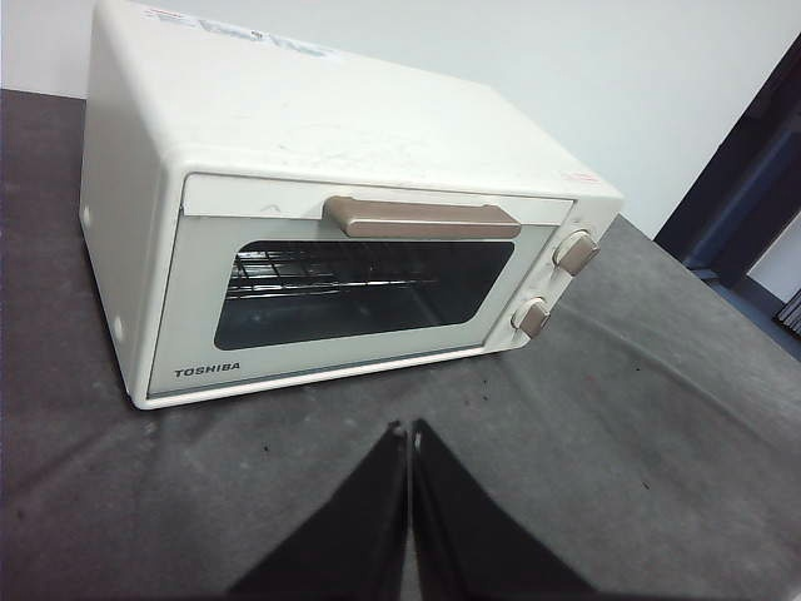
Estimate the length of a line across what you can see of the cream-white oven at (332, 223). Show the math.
Physical size ≈ 27.3 cm
Edge pixels: (298, 383), (369, 58)
Size in pixels = √((369 - 298)² + (383 - 58)²) = 333 px
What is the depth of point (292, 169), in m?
0.290
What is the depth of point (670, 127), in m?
1.378
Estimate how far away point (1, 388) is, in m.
0.357
